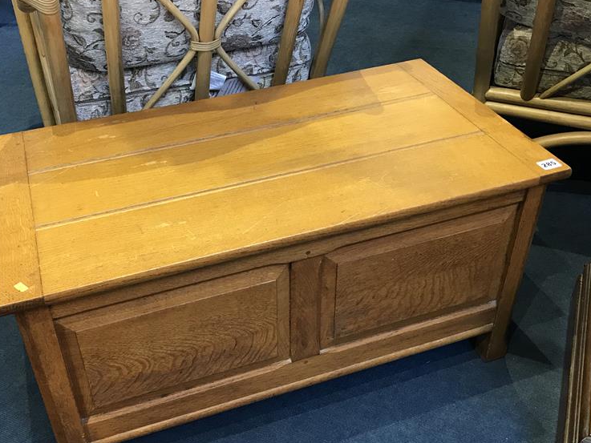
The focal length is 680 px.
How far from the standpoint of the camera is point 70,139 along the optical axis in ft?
4.15

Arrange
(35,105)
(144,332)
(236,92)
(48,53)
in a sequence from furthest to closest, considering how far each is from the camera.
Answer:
(35,105) > (236,92) > (48,53) > (144,332)

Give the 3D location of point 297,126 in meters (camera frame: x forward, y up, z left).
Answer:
(1.32, 0.19, 0.00)

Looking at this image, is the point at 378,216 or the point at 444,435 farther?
the point at 444,435

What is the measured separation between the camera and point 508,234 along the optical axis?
4.28ft

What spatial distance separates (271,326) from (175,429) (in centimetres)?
34

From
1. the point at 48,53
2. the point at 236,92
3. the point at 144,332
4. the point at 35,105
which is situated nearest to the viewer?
the point at 144,332

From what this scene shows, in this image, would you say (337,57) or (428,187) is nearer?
(428,187)

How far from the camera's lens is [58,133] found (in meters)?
1.28

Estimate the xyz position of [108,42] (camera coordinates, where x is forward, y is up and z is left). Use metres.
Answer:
(1.30, 0.35, 0.37)

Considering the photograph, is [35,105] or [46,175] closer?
[46,175]

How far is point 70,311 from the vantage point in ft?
3.25

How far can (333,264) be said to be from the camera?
3.79ft

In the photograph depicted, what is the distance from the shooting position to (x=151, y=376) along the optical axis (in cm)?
114

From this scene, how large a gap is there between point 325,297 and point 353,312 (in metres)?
0.08

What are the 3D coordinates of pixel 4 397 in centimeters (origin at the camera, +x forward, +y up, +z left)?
(138, -37, 60)

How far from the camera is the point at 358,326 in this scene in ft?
4.19

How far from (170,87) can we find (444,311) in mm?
763

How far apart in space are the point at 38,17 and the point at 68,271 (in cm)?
72

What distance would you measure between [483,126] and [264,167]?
0.44 meters

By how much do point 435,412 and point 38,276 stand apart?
836 mm

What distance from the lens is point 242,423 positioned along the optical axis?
1355mm

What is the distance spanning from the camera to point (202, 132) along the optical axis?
50.9 inches
